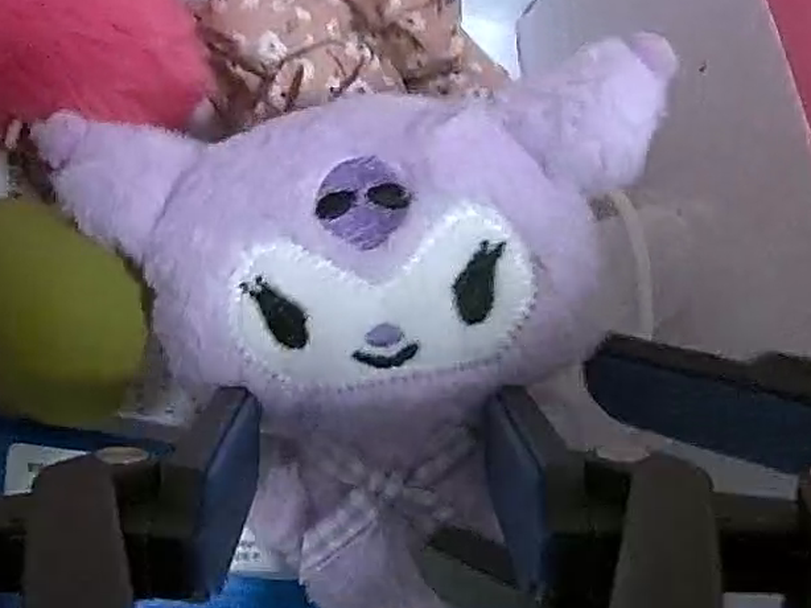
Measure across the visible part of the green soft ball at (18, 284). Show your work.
Actual size ≈ 4.0 cm
Edge pixels: (18, 197), (18, 418)
Size in the image = 418 - 197 = 221 px
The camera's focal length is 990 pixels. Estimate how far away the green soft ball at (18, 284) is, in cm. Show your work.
Depth = focal length * actual size / size in the image = 990 * 4.0 / 221 = 17.9 cm
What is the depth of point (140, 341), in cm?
16.7
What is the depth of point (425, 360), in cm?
15.1
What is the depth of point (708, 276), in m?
0.215
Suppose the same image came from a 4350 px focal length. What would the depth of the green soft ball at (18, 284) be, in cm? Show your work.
Depth = focal length * actual size / size in the image = 4350 * 4.0 / 221 = 78.7 cm
